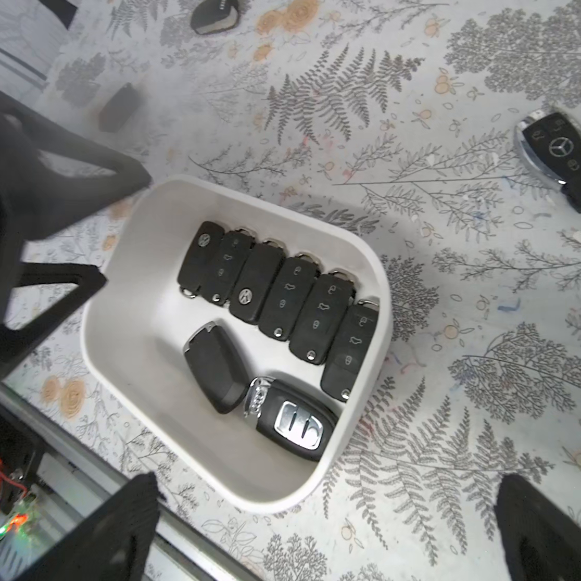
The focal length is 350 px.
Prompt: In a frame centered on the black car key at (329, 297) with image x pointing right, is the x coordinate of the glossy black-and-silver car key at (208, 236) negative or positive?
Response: Negative.

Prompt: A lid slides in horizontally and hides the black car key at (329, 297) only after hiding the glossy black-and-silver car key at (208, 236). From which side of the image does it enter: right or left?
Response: Left.

